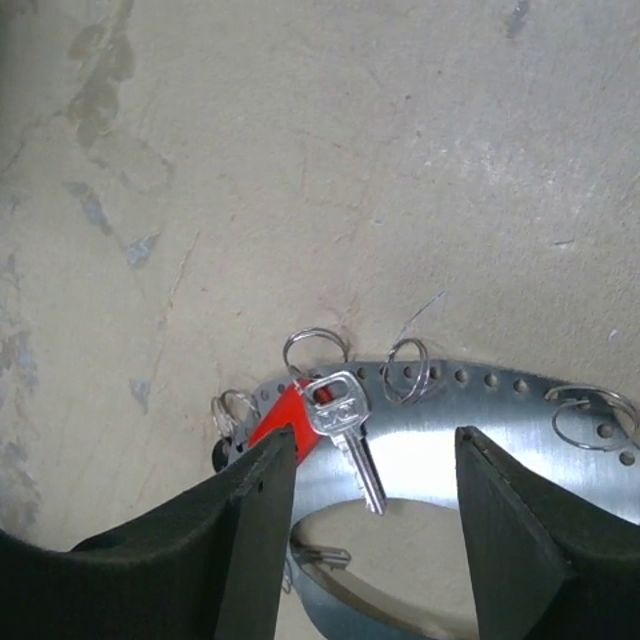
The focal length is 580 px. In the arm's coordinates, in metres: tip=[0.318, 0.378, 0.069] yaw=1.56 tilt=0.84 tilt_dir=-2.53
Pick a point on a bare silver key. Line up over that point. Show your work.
Bare silver key: pixel (338, 416)
Where the gripper would land: (461, 386)
Error right in the image: about -0.045 m
Error up in the image: about -0.015 m
Image right, in the arm's axes = (cos(yaw), sin(yaw)) = (cos(1.56), sin(1.56)) = (0.011, 1.000)
Image up, in the arm's axes = (-sin(yaw), cos(yaw)) = (-1.000, 0.011)
Move = error right * image right + error up * image up = -0.045 * (0.011, 1.000) + (-0.015) * (-1.000, 0.011) = (0.015, -0.045) m
Target = tip + move = (0.318, 0.378) + (0.015, -0.045) = (0.333, 0.333) m
Length of the move = sqrt(0.015^2 + (-0.045)^2) = 0.047 m
Lined up already (within 0.02 m)? 0.047 >= 0.02, so no
